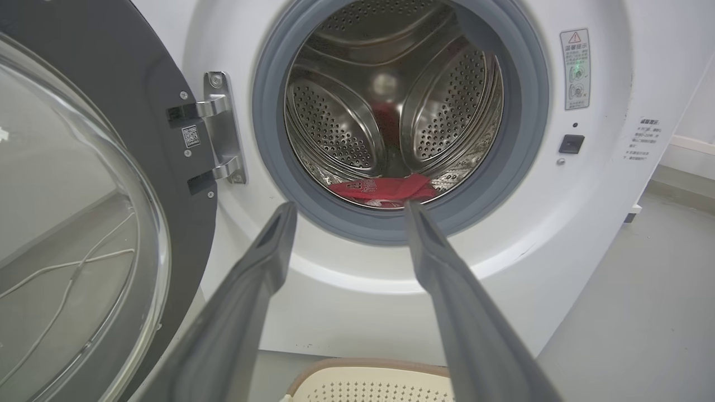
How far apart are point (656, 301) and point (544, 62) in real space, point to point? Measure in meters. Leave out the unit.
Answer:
0.855
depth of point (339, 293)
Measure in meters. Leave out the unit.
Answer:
0.448
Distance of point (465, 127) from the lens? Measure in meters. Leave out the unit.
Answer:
0.702
